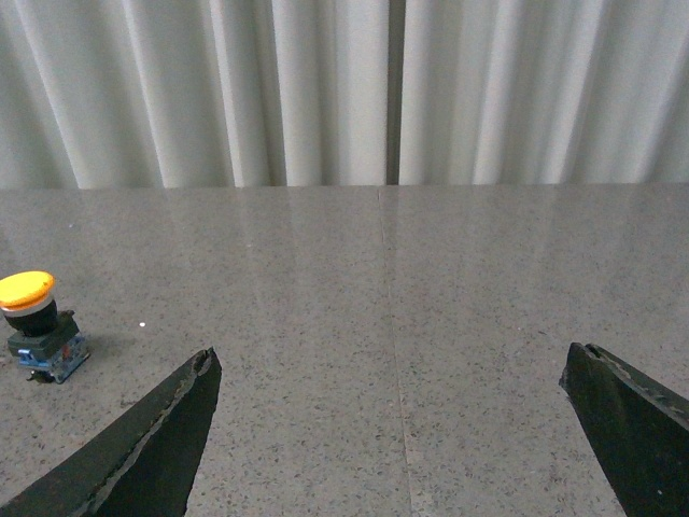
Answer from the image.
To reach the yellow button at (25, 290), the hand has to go left.
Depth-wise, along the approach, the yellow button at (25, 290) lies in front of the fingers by 6.3 inches.
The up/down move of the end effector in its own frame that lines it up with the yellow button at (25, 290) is 3.4 inches down.
